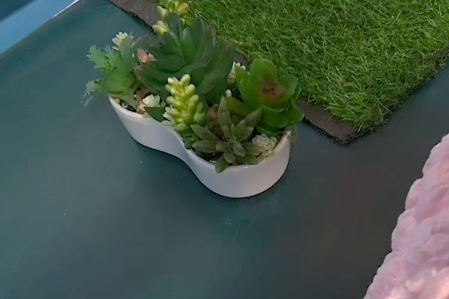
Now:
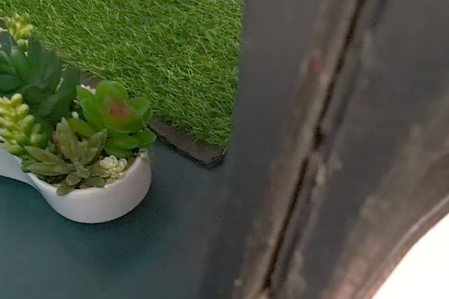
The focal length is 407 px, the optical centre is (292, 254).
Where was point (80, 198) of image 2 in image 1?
[232, 174]
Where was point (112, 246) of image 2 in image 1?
[255, 221]
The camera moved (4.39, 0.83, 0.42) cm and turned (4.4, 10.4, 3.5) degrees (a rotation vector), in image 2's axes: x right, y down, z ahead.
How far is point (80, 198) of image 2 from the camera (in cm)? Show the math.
Same point in image 1: (232, 174)
Lens distortion: small
Corrected for the turn = (232, 174) rotated by (-4.4, -10.4, -3.5) degrees = (151, 209)
Parallax in x = 151 - 80 = 71 px
Pixels from centre = 151 - 292 = -141 px
Depth = (focal length * move right - pixels from centre * move ahead) / parallax = (407 * 4.39 - (-141) * 0.42) / 71 = (1786.73 - (-59.22)) / 71 = 1845.95 / 71 = 26.0 cm
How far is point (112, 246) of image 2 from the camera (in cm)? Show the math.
Same point in image 1: (255, 221)
Lens distortion: small
Corrected for the turn = (255, 221) rotated by (-4.4, -10.4, -3.5) degrees = (178, 257)
Parallax in x = 178 - 112 = 66 px
Pixels from centre = 178 - 292 = -114 px
Depth = (focal length * move right - pixels from centre * move ahead) / parallax = (407 * 4.39 - (-114) * 0.42) / 66 = (1786.73 - (-47.88)) / 66 = 1834.61 / 66 = 27.8 cm
